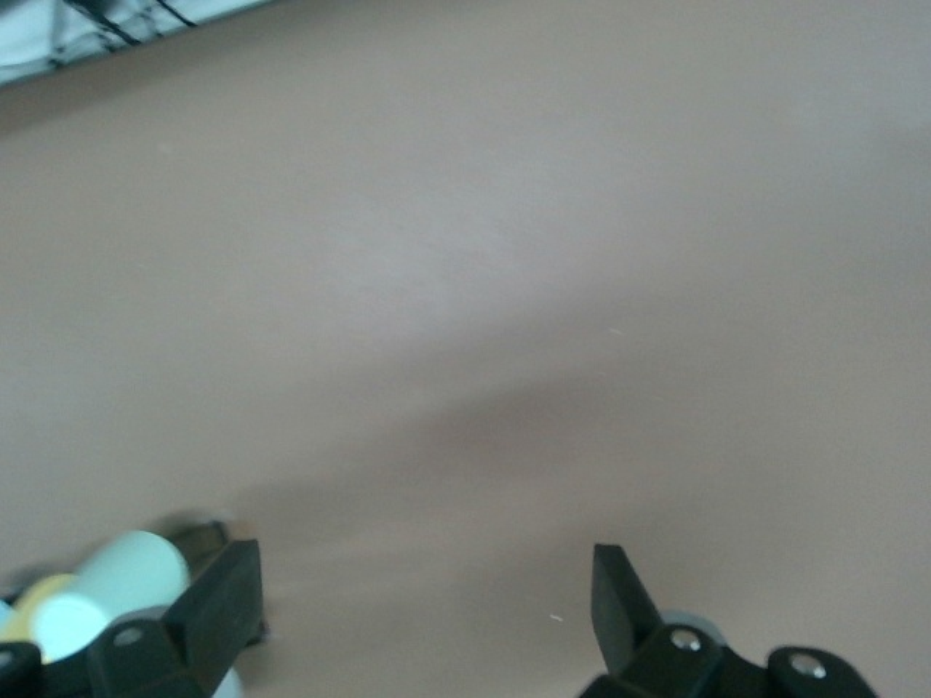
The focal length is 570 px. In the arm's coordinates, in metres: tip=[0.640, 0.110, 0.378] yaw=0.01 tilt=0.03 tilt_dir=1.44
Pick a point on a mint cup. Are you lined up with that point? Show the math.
Mint cup: pixel (137, 573)
Where the gripper would land: (452, 378)
Offset right in the picture ≈ -0.246 m
Offset up in the picture ≈ -0.134 m
Picture right, in the arm's axes = (cos(yaw), sin(yaw)) = (cos(0.01), sin(0.01)) = (1.000, 0.010)
Picture up, in the arm's axes = (-sin(yaw), cos(yaw)) = (-0.010, 1.000)
Move = offset right × picture right + offset up × picture up = -0.246 × (1.000, 0.010) + (-0.134) × (-0.010, 1.000) = (-0.245, -0.136) m
Goal = tip + move = (0.640, 0.110) + (-0.245, -0.136) = (0.395, -0.026) m
Distance to move = √((-0.245)² + (-0.136)²) = 0.280 m
Lined up (within 0.02 m)? 0.280 ≥ 0.02, so no
